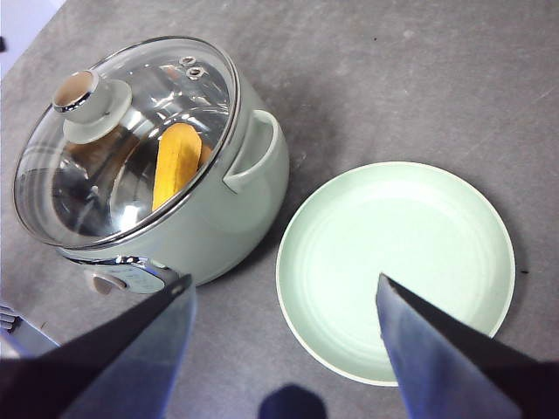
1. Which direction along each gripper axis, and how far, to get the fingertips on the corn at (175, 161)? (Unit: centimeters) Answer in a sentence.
Measured from the fingertips in the tool frame, the corn at (175, 161) lies 11.4 cm left, 3.0 cm down and 28.4 cm forward.
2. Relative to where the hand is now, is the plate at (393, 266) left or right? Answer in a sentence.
In this image, the plate at (393, 266) sits on the gripper's right.
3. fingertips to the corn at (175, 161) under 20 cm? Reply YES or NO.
NO.
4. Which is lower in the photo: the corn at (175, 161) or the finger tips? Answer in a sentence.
The finger tips are lower in the photo.
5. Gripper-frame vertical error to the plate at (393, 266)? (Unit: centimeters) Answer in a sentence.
In the tool frame, the vertical correction needed to align with the plate at (393, 266) is 10.8 cm down.
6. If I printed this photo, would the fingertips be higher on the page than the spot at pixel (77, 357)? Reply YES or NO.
YES.
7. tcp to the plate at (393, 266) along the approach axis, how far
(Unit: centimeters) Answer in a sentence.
The forward offset of the plate at (393, 266) from the gripper's fingertips along the tool axis is 20.2 cm.
